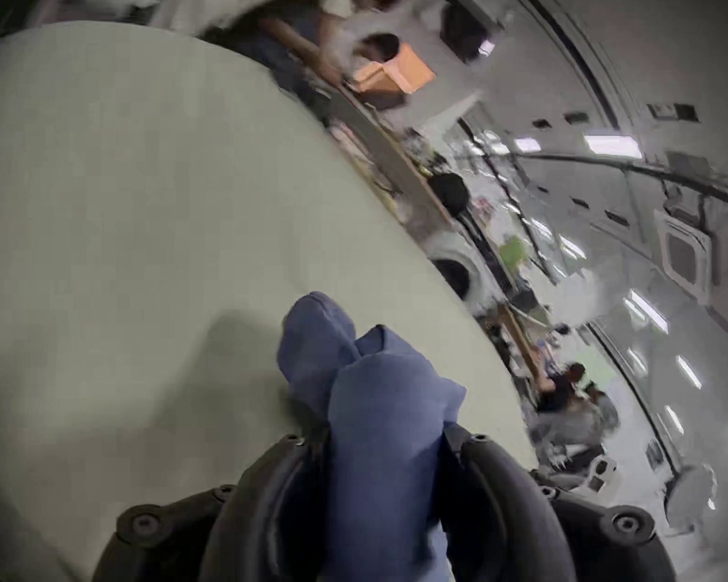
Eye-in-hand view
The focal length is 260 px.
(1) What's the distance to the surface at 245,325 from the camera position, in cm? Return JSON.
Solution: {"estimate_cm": 20.8}
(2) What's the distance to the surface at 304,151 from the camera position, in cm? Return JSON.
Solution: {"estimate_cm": 56.2}
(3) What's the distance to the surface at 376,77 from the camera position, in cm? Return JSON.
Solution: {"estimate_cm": 473.1}
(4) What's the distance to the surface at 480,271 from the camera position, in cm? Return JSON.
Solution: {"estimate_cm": 140.1}
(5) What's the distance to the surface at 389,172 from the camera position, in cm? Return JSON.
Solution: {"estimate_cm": 118.6}
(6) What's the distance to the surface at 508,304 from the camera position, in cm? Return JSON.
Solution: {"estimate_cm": 148.3}
